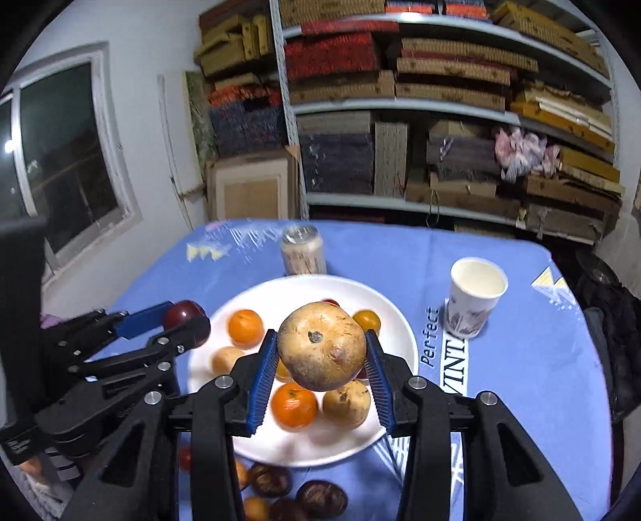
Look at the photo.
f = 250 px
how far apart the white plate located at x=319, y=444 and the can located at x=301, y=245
252 millimeters
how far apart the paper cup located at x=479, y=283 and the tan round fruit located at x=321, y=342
244 millimeters
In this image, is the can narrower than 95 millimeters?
yes
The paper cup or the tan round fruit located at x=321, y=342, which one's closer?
the tan round fruit
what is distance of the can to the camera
344 millimeters
